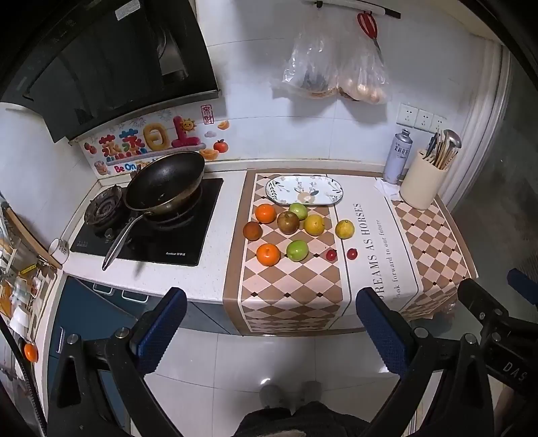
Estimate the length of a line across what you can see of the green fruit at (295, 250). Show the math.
Actual size: about 6.0 cm
Edges: (286, 254), (308, 247)
Size in the image = sqrt((308 - 286)^2 + (254 - 247)^2) = 23 px
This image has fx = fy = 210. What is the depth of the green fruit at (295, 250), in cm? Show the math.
Depth = focal length * actual size / size in the image = 210 * 6.0 / 23 = 54.8 cm
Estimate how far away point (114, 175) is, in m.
0.849
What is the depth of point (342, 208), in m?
0.675
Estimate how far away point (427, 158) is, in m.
0.556
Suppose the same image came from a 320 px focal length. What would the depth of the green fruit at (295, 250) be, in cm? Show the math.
Depth = focal length * actual size / size in the image = 320 * 6.0 / 23 = 83.5 cm
